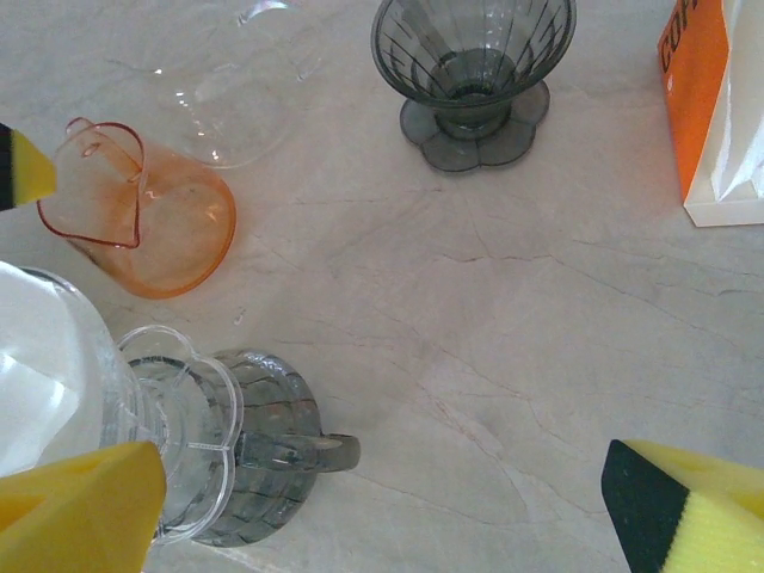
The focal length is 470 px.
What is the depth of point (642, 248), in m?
0.271
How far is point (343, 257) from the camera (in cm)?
31.3
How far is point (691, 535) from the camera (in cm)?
6.8
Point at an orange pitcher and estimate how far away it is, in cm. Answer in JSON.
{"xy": [141, 208], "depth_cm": 36.3}
